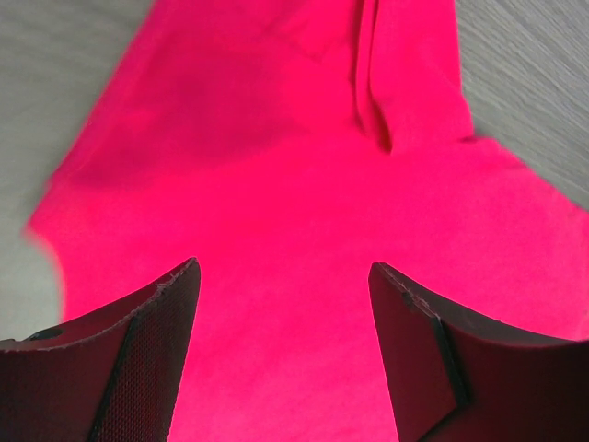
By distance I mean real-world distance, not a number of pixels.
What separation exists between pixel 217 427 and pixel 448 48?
1.013ft

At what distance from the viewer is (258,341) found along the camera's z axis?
25.2cm

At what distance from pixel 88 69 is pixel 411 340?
162mm

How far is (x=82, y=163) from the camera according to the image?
6.42 inches

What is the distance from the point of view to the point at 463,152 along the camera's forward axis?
0.26m

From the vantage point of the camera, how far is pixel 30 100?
14.7 cm

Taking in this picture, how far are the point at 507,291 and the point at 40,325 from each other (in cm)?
39.1

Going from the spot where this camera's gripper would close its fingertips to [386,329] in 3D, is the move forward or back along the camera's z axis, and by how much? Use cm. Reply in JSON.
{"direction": "back", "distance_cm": 2.5}

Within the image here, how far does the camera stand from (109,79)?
15.4 cm

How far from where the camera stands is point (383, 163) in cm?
23.2

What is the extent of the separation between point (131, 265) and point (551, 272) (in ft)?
1.35

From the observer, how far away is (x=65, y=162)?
6.32 inches

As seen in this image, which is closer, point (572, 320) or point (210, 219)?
point (210, 219)

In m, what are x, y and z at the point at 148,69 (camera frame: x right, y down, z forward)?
(-0.065, -0.068, 0.158)

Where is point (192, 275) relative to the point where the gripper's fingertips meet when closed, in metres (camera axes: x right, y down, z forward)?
(-0.035, 0.002, -0.013)

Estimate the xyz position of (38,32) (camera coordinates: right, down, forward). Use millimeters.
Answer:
(-100, -74, 139)

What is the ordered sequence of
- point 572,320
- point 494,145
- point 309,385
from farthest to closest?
point 572,320 → point 309,385 → point 494,145

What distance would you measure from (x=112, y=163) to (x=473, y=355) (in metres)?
0.17

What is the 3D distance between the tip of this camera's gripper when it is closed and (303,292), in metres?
0.10

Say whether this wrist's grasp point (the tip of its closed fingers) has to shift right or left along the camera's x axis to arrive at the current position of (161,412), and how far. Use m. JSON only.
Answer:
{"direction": "left", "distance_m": 0.035}

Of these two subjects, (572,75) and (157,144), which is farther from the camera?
(572,75)

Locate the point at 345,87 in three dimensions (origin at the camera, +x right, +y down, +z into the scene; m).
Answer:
(0.028, -0.075, 0.200)

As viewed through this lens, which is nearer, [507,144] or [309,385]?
[507,144]

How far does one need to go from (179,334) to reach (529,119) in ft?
0.94

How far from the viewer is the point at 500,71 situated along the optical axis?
0.784ft

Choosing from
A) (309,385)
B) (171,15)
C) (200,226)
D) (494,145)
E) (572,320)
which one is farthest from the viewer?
(572,320)

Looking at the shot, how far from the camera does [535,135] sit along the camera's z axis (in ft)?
0.92
